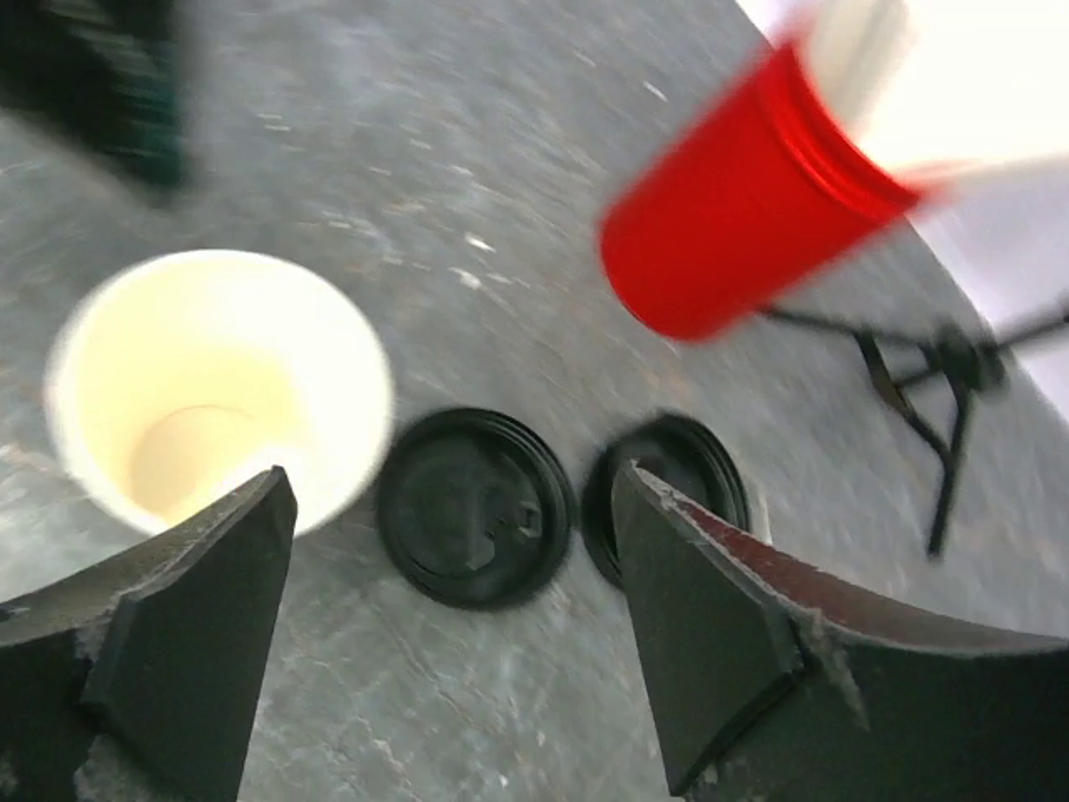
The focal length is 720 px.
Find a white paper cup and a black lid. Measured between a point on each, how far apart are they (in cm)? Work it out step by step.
White paper cup: pixel (219, 371), depth ≈ 25.3 cm
Black lid: pixel (475, 505), depth ≈ 33.2 cm
Offset across the image ≈ 10.8 cm
Depth offset = 33.2 - 25.3 = 7.9 cm
Straight-line distance = √(offset across the image² + depth offset²) = √(10.8² + 7.9²) = 13.4 cm
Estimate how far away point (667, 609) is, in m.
0.10
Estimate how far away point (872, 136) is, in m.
0.28
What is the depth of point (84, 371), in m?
0.19
